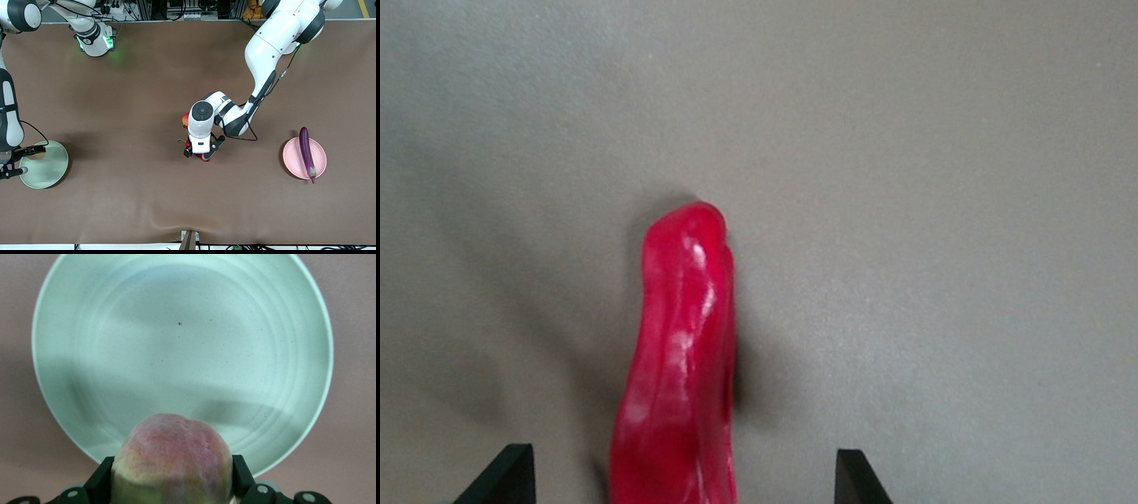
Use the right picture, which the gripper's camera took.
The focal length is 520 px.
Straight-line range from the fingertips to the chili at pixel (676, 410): 1.6 in.
